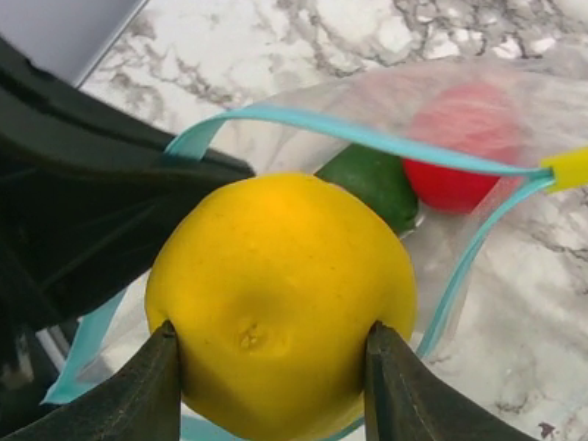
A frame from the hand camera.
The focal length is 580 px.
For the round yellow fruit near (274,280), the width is 0.055 metres.
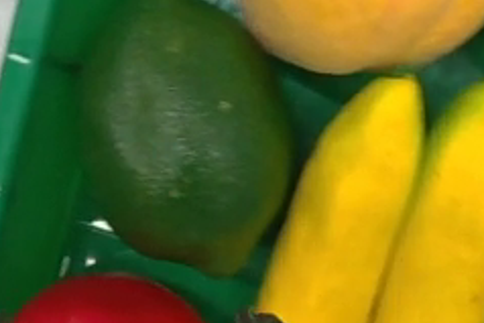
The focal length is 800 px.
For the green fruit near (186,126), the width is 0.069 metres.
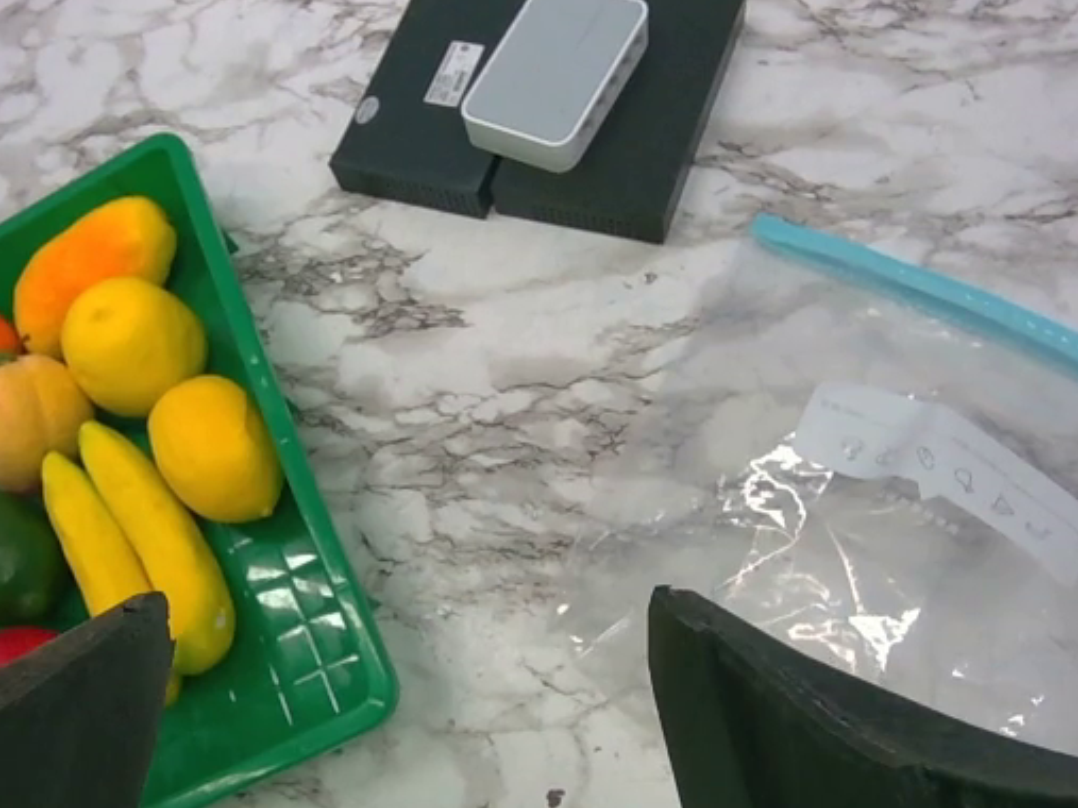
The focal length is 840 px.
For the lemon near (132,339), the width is 0.070 metres.
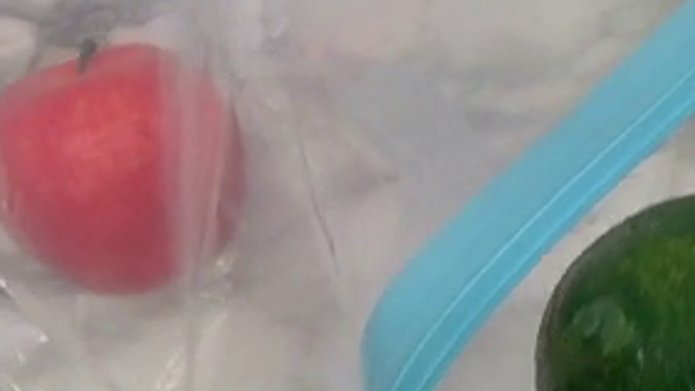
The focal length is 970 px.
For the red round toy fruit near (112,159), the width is 0.087 metres.
